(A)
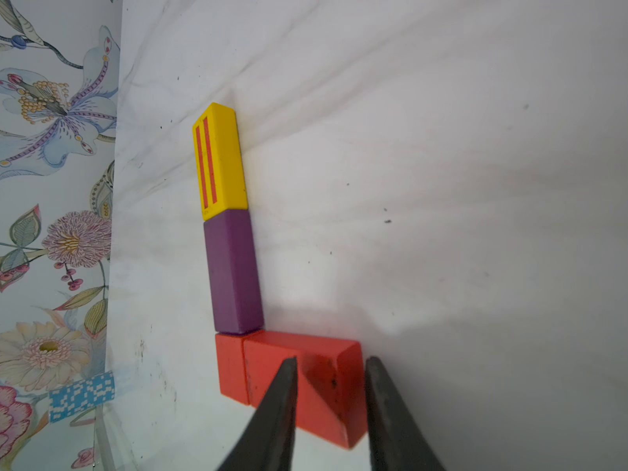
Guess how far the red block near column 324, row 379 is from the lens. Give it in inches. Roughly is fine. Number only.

4

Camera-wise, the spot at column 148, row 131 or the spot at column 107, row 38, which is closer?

spot at column 148, row 131

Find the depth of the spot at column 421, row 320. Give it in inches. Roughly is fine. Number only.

3

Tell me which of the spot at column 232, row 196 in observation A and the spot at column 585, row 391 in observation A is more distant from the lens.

spot at column 232, row 196 in observation A

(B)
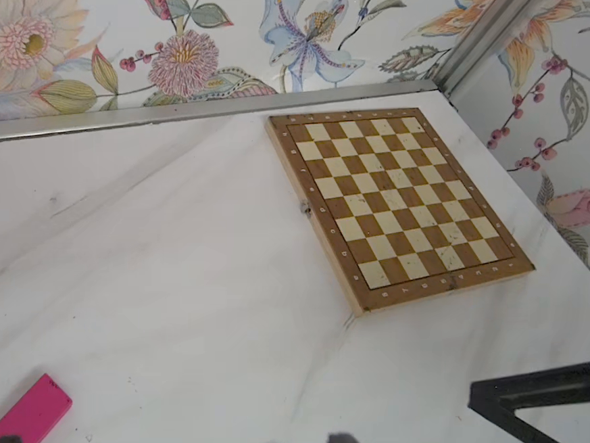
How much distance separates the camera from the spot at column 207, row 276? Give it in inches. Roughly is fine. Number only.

17

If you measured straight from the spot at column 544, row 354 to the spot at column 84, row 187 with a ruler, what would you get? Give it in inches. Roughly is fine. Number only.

20

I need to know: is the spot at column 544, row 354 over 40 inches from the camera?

nope

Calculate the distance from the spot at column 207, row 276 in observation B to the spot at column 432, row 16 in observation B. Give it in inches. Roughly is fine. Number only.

20

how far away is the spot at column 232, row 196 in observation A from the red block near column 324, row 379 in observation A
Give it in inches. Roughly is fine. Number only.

4

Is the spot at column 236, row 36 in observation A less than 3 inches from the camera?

nope

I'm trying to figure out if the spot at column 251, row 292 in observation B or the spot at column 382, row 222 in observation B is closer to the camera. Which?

spot at column 251, row 292 in observation B

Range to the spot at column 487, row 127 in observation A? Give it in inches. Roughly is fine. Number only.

3

